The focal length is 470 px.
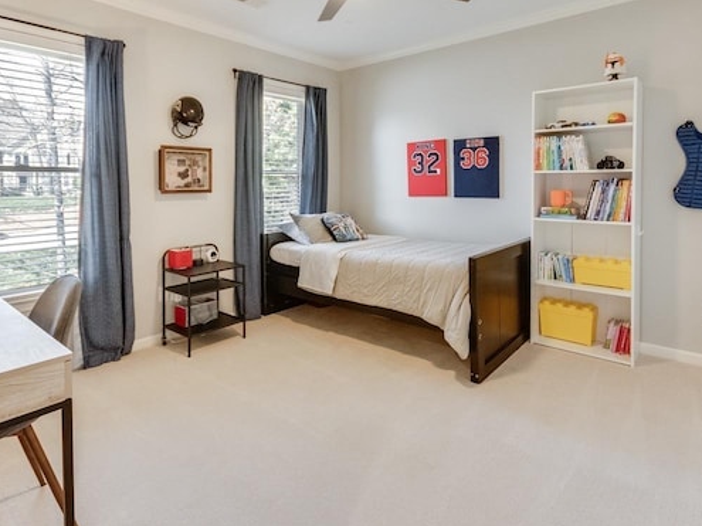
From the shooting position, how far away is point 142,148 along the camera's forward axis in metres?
3.52

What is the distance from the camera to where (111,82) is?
10.6 feet

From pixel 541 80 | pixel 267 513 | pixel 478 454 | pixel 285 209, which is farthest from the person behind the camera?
pixel 285 209

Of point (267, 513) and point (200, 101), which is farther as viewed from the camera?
point (200, 101)

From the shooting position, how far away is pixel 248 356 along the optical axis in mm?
3450

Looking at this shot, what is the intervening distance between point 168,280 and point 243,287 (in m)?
0.59

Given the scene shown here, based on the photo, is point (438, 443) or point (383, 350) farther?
point (383, 350)

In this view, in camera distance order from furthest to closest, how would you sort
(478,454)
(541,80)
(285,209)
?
(285,209) > (541,80) > (478,454)

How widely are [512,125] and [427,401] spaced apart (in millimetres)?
2414

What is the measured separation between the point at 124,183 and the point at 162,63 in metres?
0.99

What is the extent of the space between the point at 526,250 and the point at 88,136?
3.21 metres

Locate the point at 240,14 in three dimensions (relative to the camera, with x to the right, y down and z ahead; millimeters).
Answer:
(-847, -1905, 3610)

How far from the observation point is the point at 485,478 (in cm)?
200

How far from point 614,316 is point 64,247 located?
12.8ft

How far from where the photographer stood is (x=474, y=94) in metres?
4.05

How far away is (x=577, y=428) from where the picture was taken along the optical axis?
2.39 meters

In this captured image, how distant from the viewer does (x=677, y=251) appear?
3.17 meters

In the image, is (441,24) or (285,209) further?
(285,209)

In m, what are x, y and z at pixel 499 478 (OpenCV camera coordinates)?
(0.63, 0.91, 2.00)

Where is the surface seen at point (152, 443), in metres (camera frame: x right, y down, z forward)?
(-0.96, 0.87, 2.32)

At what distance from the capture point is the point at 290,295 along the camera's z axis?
433 centimetres

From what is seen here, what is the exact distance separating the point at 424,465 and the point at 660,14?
323 cm

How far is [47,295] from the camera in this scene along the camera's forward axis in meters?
2.06
